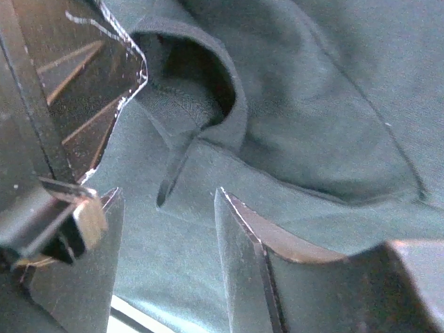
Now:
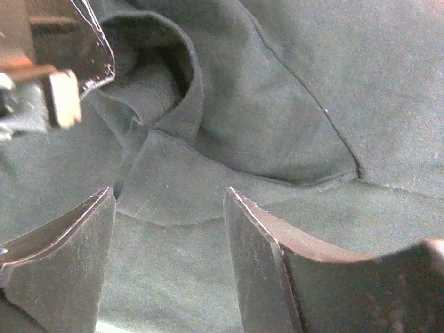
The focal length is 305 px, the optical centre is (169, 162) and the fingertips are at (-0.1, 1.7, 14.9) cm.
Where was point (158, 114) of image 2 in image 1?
[202, 123]
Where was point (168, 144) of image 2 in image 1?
[212, 154]
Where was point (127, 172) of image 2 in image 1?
[171, 178]
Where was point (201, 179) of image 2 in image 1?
[245, 188]
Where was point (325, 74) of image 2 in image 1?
[390, 84]
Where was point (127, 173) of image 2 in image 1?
[171, 179]
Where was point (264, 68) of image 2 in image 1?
[319, 77]
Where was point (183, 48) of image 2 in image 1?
[223, 66]
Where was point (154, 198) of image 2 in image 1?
[198, 204]
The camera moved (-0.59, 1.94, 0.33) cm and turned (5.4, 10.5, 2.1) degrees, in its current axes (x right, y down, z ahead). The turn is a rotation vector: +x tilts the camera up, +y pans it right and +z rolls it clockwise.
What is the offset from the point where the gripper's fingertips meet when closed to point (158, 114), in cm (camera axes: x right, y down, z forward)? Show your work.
In image 1: (202, 123)
Lens distortion: small
Without the rotation = (202, 123) rotated by (-5.4, -10.5, -2.1) degrees = (145, 152)
Shift in y = 152 - 114 = 38 px
Pixels from centre = 152 - 162 = -10 px
Depth = (focal length * move down - pixels from centre * move ahead) / shift = (305 * 1.94 - (-10) * 0.33) / 38 = (591.7 - (-3.3)) / 38 = 595 / 38 = 15.7 cm
Right of the camera = (x - centre x) * depth / focal length = (158 - 169) * 15.7 / 305 = -0.6 cm
Down from the camera = (y - centre y) * depth / focal length = (114 - 162) * 15.7 / 305 = -2.5 cm
From the fingertips = (right, down, depth) - fingertips = (-0.6, -2.5, 15.7) - (-0.1, 1.7, 14.9) = (-0.5, -4.2, 0.8) cm
Between the fingers? no
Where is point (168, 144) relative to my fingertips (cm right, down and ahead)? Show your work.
In image 1: (212, 154)
Lens distortion: small
Without the rotation = (212, 154) rotated by (-5.4, -10.5, -2.1) degrees = (156, 182)
Shift in y = 182 - 144 = 38 px
Pixels from centre = 182 - 162 = 20 px
Depth = (focal length * move down - pixels from centre * move ahead) / shift = (305 * 1.94 - 20 * 0.33) / 38 = (591.7 - 6.6) / 38 = 585.1 / 38 = 15.4 cm
Right of the camera = (x - centre x) * depth / focal length = (168 - 169) * 15.4 / 305 = -0.1 cm
Down from the camera = (y - centre y) * depth / focal length = (144 - 162) * 15.4 / 305 = -0.9 cm
From the fingertips = (right, down, depth) - fingertips = (-0.1, -0.9, 15.4) - (-0.1, 1.7, 14.9) = (0.0, -2.6, 0.5) cm
Between the fingers? no
